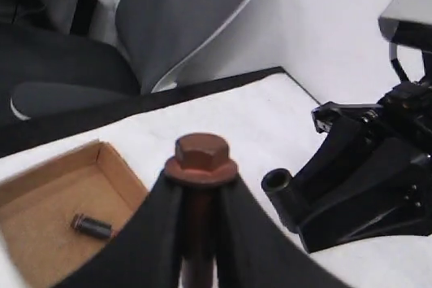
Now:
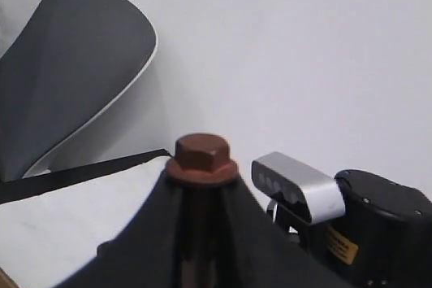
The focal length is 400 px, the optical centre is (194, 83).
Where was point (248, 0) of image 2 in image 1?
out of view
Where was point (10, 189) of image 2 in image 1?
[139, 102]
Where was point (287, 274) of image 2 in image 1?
on the gripper
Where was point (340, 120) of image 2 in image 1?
out of view
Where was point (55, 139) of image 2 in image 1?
[179, 54]
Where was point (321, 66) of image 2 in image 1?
out of view
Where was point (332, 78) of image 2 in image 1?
out of view
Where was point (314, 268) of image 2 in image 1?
on the gripper
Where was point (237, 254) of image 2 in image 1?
on the gripper
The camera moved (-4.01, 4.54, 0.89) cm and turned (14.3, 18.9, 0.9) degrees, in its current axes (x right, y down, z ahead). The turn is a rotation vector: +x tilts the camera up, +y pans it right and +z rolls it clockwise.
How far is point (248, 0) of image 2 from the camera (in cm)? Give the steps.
Same point in image 1: out of view, so can't triangulate
Depth by eye ≈ 81.3 cm
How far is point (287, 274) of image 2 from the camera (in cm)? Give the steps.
Same point in image 1: it moves with the camera, so can't triangulate
Depth by eye ≈ 6.8 cm
